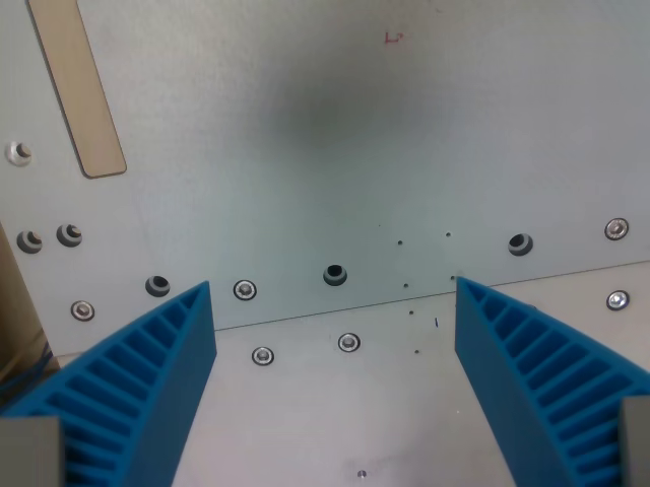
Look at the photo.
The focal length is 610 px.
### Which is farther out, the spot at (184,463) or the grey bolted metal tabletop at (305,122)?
The spot at (184,463)

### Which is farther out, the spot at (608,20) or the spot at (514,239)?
The spot at (514,239)

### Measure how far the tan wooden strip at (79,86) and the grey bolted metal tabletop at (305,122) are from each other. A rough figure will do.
152 mm

